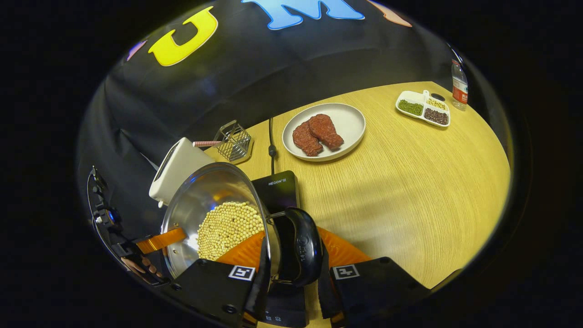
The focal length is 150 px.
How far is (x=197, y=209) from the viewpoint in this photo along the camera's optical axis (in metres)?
0.221

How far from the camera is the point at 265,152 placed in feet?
1.266

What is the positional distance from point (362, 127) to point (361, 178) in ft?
0.447

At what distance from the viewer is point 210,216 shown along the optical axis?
21.5cm

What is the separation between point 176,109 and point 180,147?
307 millimetres

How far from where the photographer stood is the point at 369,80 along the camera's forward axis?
0.395 meters

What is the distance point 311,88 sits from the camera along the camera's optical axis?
0.442 metres

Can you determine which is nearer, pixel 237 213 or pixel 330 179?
pixel 237 213

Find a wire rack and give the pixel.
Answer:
[233, 140]

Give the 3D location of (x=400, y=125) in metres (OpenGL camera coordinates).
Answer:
(0.256, 0.115, -0.266)

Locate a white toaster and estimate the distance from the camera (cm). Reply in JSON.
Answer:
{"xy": [178, 168], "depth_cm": 30.9}

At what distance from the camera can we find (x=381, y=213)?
185mm

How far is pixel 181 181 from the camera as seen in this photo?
310 millimetres

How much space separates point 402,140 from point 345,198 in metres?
0.192

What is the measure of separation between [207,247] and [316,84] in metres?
0.586

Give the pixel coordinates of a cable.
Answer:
(271, 148)

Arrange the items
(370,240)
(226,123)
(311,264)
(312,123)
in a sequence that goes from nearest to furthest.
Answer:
(311,264) < (370,240) < (312,123) < (226,123)

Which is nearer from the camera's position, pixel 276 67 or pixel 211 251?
pixel 211 251

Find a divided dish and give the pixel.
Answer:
[423, 108]

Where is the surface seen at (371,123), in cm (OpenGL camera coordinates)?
(19.5, 12.2, -30.8)

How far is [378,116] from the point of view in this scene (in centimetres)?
31.2

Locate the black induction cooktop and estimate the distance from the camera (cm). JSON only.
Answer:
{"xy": [278, 188], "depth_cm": 23.9}

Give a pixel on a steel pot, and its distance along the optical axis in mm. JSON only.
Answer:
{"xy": [209, 192], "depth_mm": 223}
